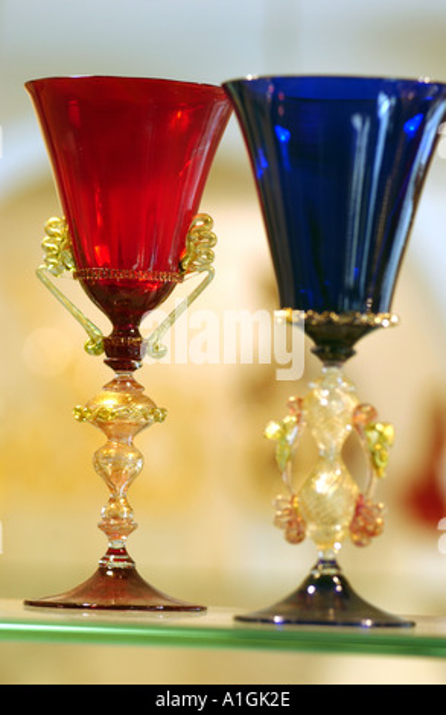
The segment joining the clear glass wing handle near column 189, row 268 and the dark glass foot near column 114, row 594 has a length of fourteen centimetres.
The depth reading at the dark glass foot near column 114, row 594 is ninety-one centimetres.
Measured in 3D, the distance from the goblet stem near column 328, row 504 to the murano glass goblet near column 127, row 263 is fifteen centimetres.
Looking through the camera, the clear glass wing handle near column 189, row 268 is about ninety-four centimetres away.
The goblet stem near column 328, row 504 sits eighty-five centimetres from the camera.
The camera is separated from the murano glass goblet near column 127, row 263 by ninety-three centimetres.
